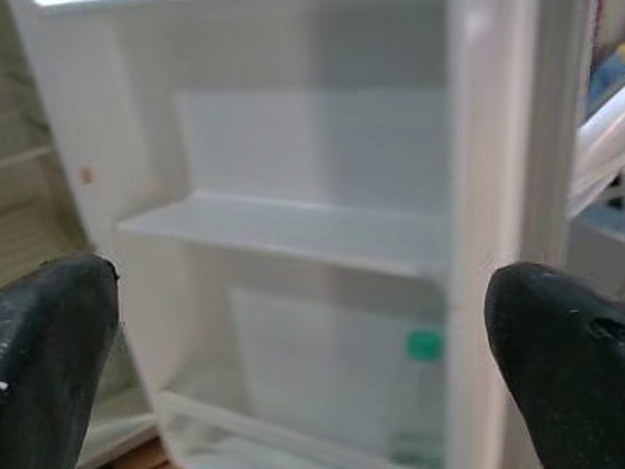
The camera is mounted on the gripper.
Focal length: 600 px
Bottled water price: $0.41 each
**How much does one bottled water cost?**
One bottled water costs $0.41.

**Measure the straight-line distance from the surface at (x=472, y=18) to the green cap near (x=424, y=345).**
Best guess: 29.2 cm.

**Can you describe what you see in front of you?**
I'm facing a white unit with shelves that looks like the inside of a refrigerator door, and it's mostly empty. A clear bottle with a green cap is in the lower right part of it. My two black gripper fingers show at the left and right edges, and the view is a bit blurry.

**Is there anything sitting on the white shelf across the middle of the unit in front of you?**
No, it's empty.

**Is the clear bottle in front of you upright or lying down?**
Upright

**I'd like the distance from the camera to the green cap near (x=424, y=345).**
Roughly 51.6 cm.

